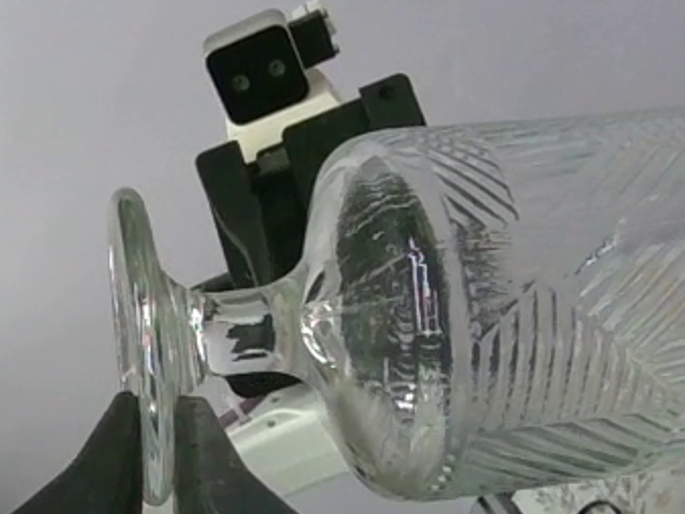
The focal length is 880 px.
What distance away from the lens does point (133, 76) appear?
0.79 metres

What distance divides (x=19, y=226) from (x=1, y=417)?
199 mm

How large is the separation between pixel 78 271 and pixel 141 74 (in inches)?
7.73

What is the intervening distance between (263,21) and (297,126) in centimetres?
5.6

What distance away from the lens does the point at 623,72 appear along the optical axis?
88.0 centimetres

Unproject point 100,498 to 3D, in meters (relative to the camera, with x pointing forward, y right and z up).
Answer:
(0.090, -0.026, -0.026)

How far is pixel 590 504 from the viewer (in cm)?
82.2

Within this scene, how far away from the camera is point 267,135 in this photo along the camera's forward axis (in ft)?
1.42

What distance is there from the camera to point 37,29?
0.76m

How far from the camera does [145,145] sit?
806 mm

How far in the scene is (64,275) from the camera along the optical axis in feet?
2.69

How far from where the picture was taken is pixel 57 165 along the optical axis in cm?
79.4

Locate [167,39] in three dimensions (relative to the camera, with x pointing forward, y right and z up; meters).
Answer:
(0.788, -0.159, 0.197)

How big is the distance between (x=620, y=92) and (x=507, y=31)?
0.407 ft

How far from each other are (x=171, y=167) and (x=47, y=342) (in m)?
0.21

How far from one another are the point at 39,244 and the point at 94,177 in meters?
0.08

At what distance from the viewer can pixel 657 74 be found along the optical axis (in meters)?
0.89

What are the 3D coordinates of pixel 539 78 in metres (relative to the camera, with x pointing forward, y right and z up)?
(0.865, 0.175, 0.164)
